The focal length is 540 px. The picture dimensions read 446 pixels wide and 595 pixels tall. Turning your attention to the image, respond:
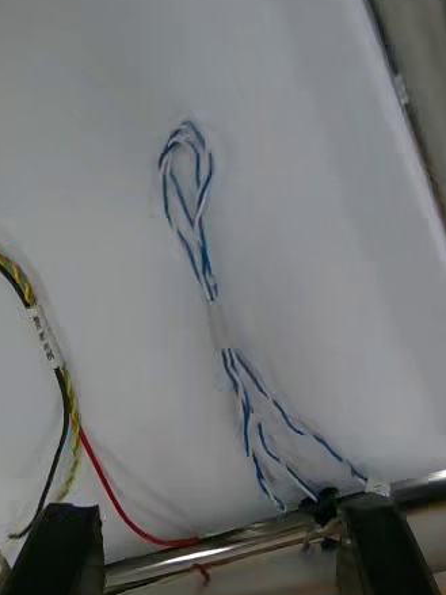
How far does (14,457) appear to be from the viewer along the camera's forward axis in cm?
21.7

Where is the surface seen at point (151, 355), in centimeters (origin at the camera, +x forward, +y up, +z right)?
(19.5, -2.1, -2.6)

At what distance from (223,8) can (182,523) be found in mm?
190

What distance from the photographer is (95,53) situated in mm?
158

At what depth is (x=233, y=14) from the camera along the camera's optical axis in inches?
5.96

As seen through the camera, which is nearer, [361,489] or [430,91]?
[430,91]

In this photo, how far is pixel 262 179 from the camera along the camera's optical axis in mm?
169

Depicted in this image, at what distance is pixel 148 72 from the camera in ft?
0.52

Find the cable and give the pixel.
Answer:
(201, 248)

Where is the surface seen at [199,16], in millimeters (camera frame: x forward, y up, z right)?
(152, 83, -7)

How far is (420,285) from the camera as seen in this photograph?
0.18 m

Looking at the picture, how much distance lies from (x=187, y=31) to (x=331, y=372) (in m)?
0.12

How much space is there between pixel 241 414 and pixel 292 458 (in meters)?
0.03

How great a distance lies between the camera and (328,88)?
0.516 feet

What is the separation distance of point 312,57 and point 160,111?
0.05m

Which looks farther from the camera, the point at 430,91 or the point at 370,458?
the point at 370,458

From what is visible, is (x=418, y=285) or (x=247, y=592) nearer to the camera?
(x=418, y=285)

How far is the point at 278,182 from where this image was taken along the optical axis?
169 mm
